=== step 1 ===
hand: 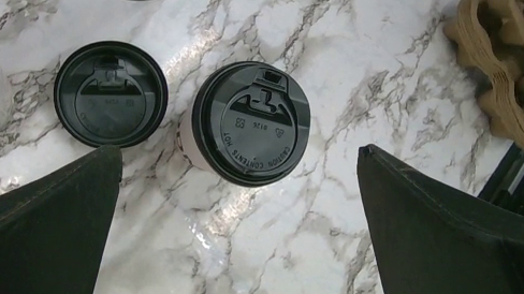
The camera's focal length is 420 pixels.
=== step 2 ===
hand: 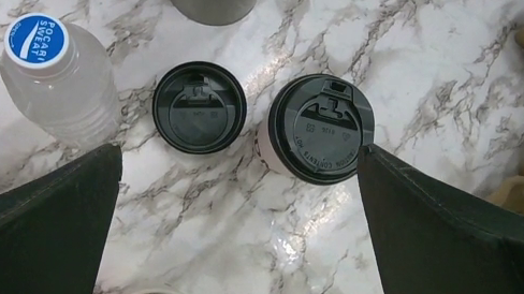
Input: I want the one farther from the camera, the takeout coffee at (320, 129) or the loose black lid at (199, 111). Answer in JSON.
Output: {"estimate": "loose black lid"}
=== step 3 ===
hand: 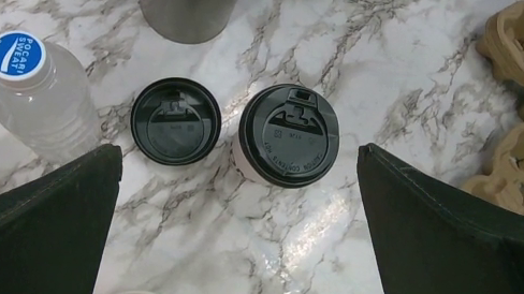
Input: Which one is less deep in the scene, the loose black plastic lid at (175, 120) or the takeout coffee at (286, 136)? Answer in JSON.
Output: {"estimate": "takeout coffee"}
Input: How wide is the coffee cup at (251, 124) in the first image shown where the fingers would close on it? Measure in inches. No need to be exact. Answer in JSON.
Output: {"estimate_in": 3}
